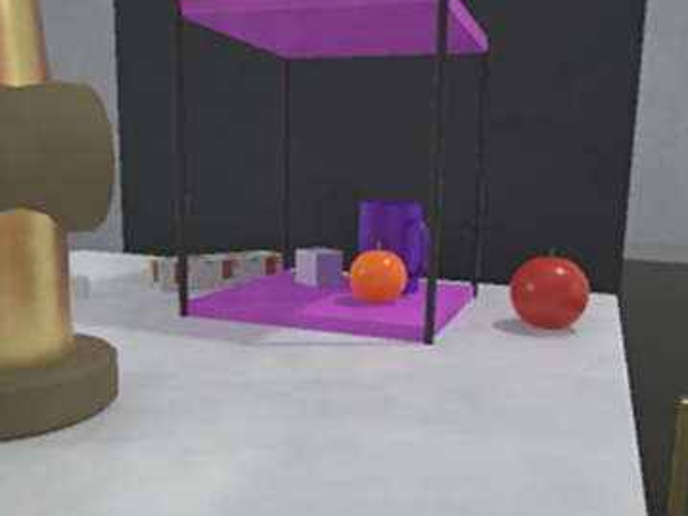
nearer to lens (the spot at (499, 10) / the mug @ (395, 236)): The mug @ (395, 236).
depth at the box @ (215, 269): 33.9 inches.
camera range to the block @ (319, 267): 31.0 inches.
